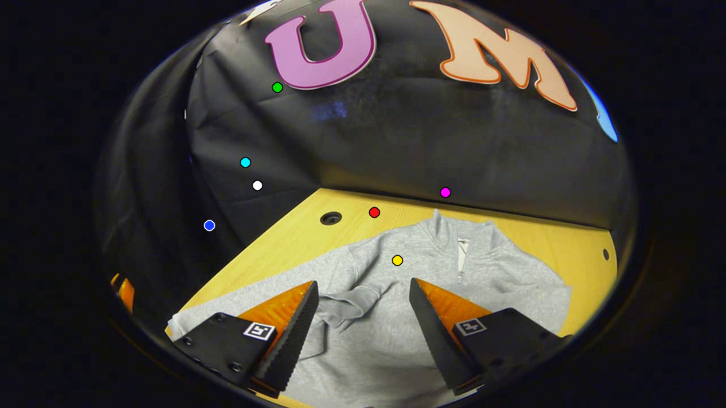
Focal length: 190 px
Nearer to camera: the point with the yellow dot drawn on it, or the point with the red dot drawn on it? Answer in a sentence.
The point with the yellow dot drawn on it, by the look of it.

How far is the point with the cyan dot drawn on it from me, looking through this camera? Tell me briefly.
Around 0.478 m.

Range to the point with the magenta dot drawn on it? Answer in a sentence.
The point with the magenta dot drawn on it sits about 0.412 m away.

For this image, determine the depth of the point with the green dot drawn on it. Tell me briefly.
0.328 m, roughly.

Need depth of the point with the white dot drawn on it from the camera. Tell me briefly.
0.529 m from the camera.

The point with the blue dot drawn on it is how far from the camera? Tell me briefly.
Estimated at 0.511 m.

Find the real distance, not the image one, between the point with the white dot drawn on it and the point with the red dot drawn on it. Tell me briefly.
Approximately 0.398 m.

